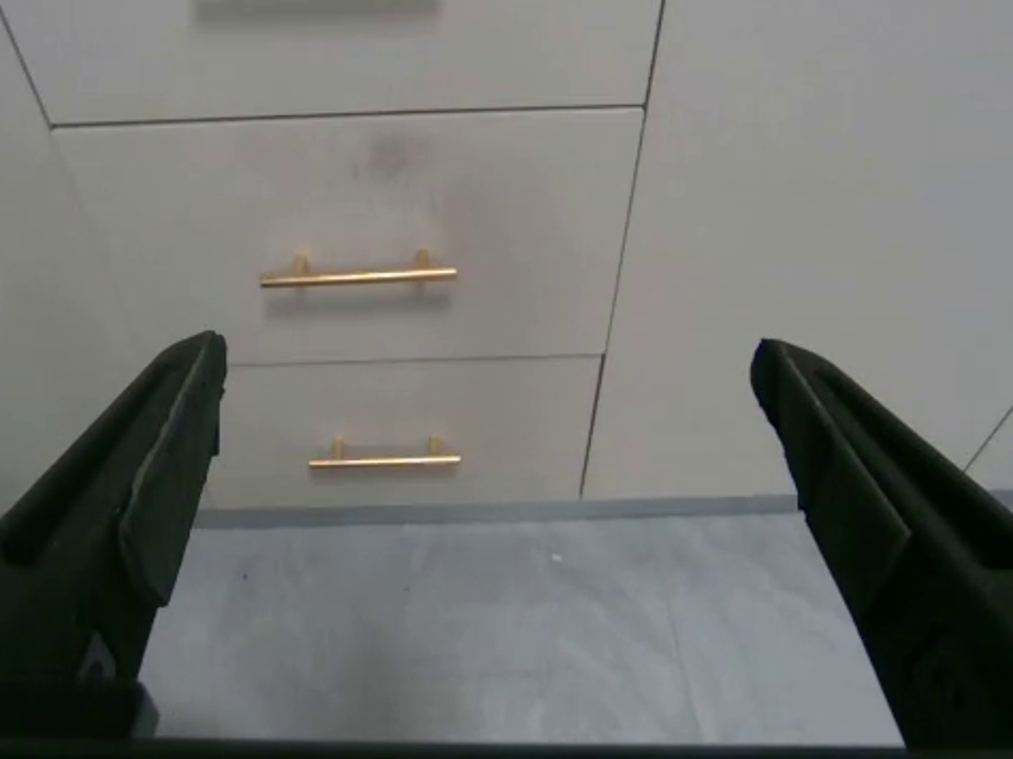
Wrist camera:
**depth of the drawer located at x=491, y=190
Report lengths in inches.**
The depth is 20.5 in.

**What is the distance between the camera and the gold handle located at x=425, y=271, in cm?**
Roughly 54.4 cm from the viewpoint.

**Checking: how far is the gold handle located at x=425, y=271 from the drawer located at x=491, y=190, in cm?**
It's about 7.8 cm.

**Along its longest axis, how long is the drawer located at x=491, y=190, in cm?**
Roughly 40.1 cm.

